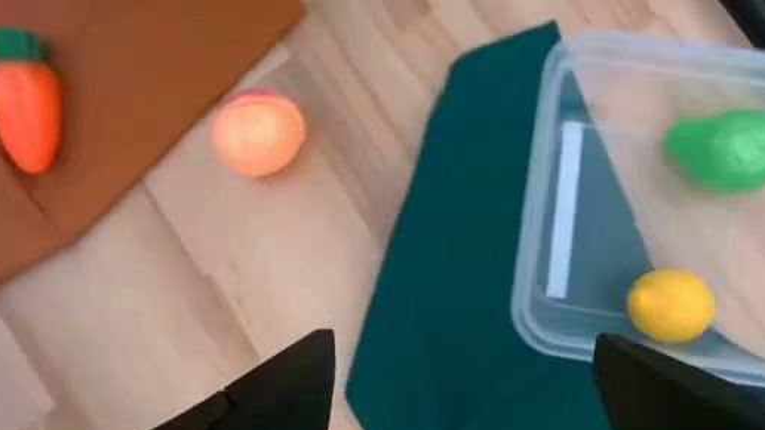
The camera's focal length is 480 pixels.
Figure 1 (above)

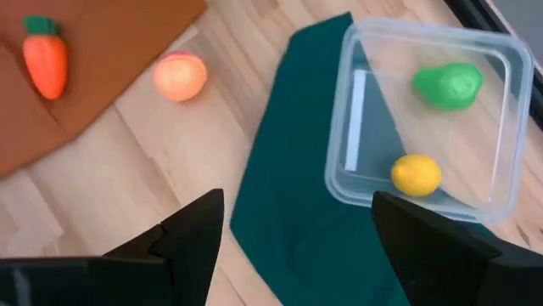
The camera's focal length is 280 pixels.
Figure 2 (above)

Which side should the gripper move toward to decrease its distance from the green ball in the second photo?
Right.
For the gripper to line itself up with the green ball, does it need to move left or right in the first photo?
Right.
